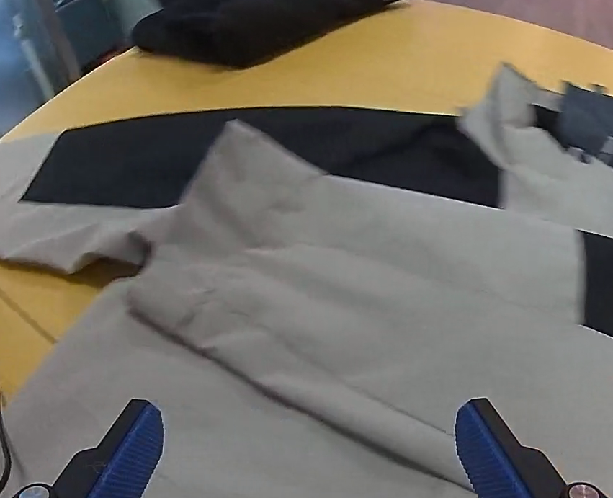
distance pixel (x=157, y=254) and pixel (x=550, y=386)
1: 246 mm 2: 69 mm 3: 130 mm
1
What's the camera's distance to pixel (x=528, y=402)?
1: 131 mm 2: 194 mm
2
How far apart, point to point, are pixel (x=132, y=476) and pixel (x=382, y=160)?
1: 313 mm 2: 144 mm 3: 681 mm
1
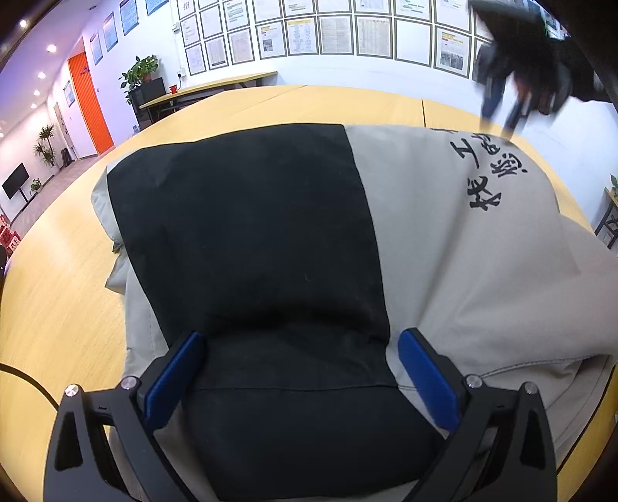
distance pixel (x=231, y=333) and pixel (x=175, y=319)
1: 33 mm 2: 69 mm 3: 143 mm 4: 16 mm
1
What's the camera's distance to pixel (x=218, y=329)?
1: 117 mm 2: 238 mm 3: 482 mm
1
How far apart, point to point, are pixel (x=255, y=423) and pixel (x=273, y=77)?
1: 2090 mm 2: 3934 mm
1
